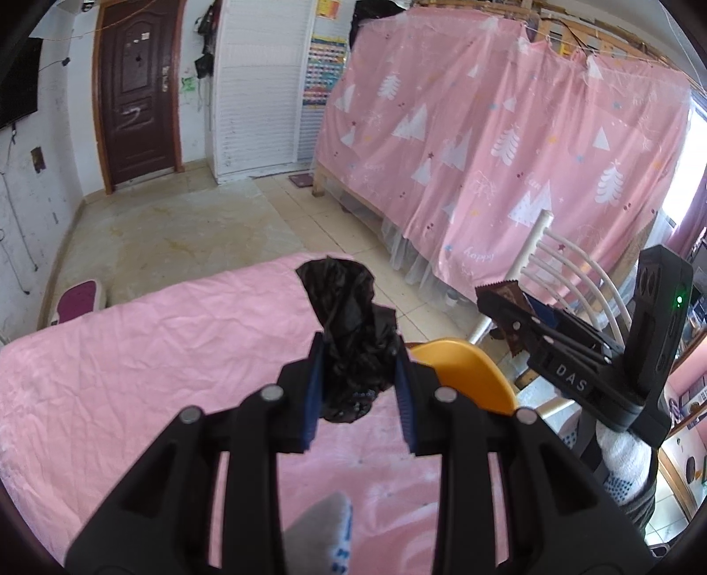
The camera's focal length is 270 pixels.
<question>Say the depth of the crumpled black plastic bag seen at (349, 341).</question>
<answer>Approx. 10.0 centimeters</answer>
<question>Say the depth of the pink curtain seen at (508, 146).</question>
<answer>Approx. 97.0 centimeters</answer>
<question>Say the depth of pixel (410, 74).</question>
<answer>Approx. 118.2 centimeters</answer>
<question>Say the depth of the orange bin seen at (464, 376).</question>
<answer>Approx. 45.6 centimeters</answer>
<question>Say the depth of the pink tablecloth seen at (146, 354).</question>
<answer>Approx. 21.1 centimeters</answer>
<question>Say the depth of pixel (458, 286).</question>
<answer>Approx. 124.7 centimeters</answer>
